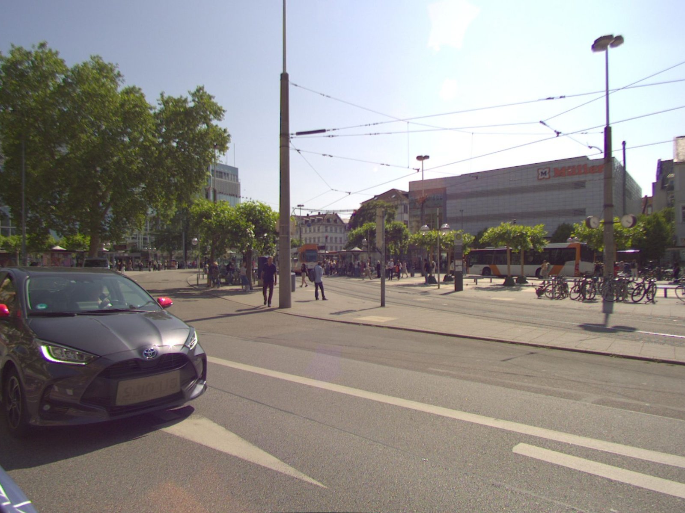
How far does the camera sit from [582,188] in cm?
6013

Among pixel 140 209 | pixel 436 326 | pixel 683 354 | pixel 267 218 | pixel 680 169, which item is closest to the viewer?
pixel 683 354

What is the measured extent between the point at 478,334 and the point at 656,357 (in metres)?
3.49

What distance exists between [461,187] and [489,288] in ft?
134

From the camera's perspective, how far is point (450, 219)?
7003 cm

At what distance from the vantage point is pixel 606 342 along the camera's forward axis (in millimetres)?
10145

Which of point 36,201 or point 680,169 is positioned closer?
point 36,201

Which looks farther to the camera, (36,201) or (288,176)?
(36,201)

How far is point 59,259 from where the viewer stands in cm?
4297

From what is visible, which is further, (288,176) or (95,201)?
(95,201)

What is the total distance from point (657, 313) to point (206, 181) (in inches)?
1381

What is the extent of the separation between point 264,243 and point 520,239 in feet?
52.5

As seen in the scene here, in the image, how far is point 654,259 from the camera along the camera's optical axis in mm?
51396

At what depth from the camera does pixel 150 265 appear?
2557 inches

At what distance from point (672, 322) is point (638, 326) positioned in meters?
1.56

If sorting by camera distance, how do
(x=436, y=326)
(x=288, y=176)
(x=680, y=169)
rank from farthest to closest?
(x=680, y=169) → (x=288, y=176) → (x=436, y=326)

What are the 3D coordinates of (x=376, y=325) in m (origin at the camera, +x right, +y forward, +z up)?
(0.95, 12.13, -1.91)

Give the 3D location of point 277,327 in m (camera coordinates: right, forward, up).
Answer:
(-1.83, 11.84, -1.93)

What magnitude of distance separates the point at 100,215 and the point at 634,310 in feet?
116

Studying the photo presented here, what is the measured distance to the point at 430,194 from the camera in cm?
7175

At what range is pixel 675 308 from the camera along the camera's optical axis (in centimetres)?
1705

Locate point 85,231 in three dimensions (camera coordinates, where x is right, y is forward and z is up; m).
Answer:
(-22.16, 36.01, 2.13)

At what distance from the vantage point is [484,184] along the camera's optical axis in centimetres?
6721
